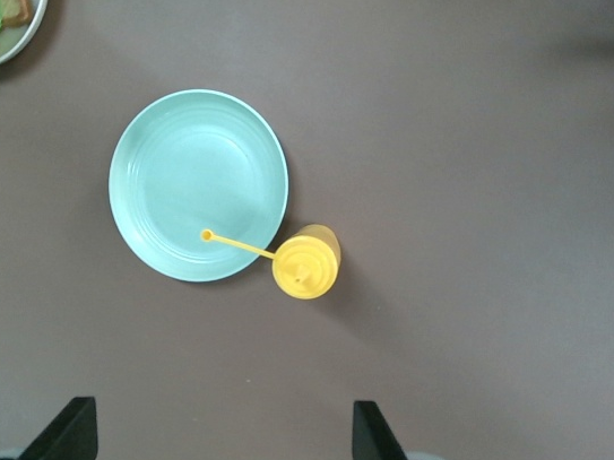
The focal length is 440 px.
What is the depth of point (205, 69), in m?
0.47
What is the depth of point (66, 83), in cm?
50.8
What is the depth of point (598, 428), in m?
0.41
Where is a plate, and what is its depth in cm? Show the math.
Position in the image: (198, 164)
Endpoints: (198, 89), (198, 280)
Span in pixels = 280 − 89 = 191 px
Actual span ≈ 19.8 cm
Depth = focal length × actual span / span in pixels = 440 × 19.8 / 191 = 45.6 cm
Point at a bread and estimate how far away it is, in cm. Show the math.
Position in the image: (14, 8)
Endpoints: (1, 2), (29, 1)
Span in pixels = √((29 − 1)² + (2 − 1)²) = 28 px
Actual span ≈ 3.2 cm
Depth = focal length × actual span / span in pixels = 440 × 3.2 / 28 = 50.3 cm
